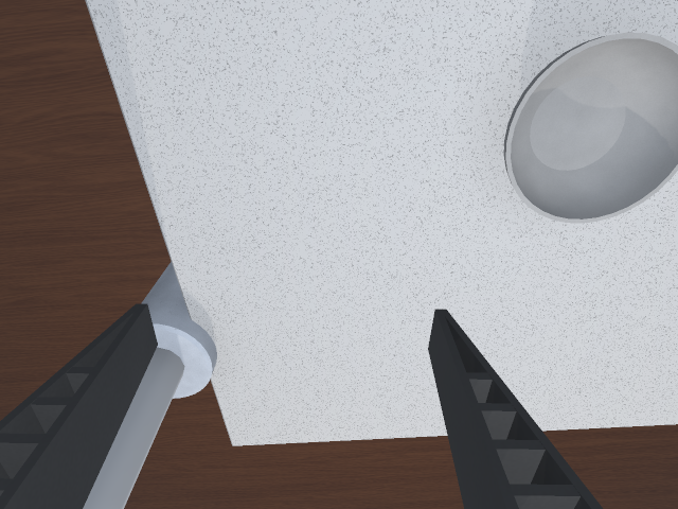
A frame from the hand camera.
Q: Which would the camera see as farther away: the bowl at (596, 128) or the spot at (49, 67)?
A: spot at (49, 67)
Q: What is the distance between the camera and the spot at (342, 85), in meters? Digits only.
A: 0.288
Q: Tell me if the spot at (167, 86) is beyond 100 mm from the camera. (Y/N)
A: Y
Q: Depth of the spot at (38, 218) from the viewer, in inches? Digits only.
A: 43.4
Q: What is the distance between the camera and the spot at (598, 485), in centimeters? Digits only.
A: 159.8
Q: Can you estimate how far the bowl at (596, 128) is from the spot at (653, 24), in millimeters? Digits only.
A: 66
